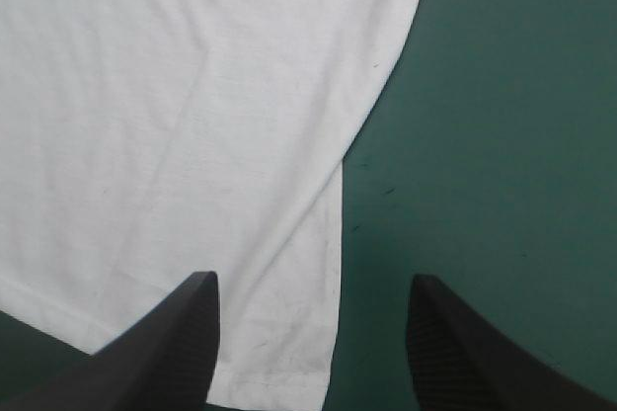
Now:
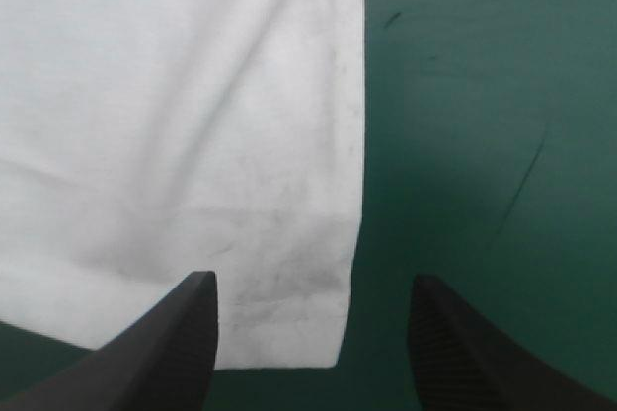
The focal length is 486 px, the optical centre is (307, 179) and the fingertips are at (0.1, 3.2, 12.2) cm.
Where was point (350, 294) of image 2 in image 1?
[330, 374]
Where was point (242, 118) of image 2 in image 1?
[279, 271]
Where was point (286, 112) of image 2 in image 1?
[302, 270]
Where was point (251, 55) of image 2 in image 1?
[287, 241]
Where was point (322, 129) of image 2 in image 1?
[319, 280]
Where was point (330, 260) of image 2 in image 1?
[320, 352]
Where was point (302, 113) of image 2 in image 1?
[310, 271]
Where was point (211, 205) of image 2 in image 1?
[259, 317]
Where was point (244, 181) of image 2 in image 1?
[277, 305]
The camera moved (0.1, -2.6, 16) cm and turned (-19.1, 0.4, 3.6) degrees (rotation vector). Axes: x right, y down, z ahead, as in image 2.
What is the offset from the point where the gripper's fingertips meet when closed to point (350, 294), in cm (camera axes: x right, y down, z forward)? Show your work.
Same point in image 1: (330, 374)
Lens distortion: small
Corrected for the turn = (330, 374) rotated by (19.1, -0.4, -3.6) degrees = (332, 201)
Shift in y = 201 - 294 = -93 px
Pixels from centre = 201 - 179 = 22 px
Depth = (focal length * move down - pixels from centre * move ahead) / shift = (486 * (-2.6) - 22 * 16) / (-93) = (-1263.6 - 352) / (-93) = -1615.6 / (-93) = 17.4 cm
Right of the camera = (x - centre x) * depth / focal length = (350 - 307) * 17.4 / 486 = 1.5 cm
Down from the camera = (y - centre y) * depth / focal length = (294 - 179) * 17.4 / 486 = 4.1 cm
From the fingertips = (right, down, depth) - fingertips = (1.5, 4.1, 17.4) - (0.1, 3.2, 12.2) = (1.4, 0.9, 5.2) cm
Between the fingers? no
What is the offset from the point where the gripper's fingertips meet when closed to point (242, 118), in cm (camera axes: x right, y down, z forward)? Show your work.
Same point in image 1: (279, 271)
Lens distortion: small
Corrected for the turn = (279, 271) rotated by (19.1, -0.4, -3.6) degrees = (276, 109)
Shift in x = 276 - 242 = 34 px
Pixels from centre = 276 - 307 = -31 px
Depth = (focal length * move right - pixels from centre * move ahead) / shift = (486 * 0.1 - (-31) * 16) / 34 = (48.6 - (-496)) / 34 = 544.6 / 34 = 16.0 cm
Right of the camera = (x - centre x) * depth / focal length = (242 - 307) * 16.0 / 486 = -2.1 cm
Down from the camera = (y - centre y) * depth / focal length = (118 - 179) * 16.0 / 486 = -2.0 cm
From the fingertips = (right, down, depth) - fingertips = (-2.1, -2.0, 16.0) - (0.1, 3.2, 12.2) = (-2.2, -5.2, 3.8) cm
Between the fingers? no
